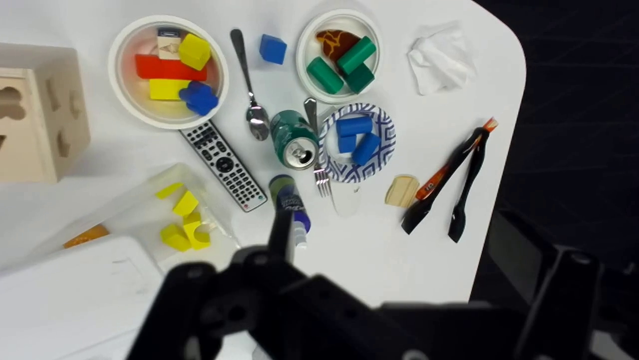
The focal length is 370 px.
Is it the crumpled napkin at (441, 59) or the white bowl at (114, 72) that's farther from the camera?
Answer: the crumpled napkin
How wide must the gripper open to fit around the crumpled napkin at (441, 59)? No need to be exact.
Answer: 11 cm
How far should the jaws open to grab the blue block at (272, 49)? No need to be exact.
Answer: 4 cm
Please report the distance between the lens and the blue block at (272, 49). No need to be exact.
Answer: 55 cm
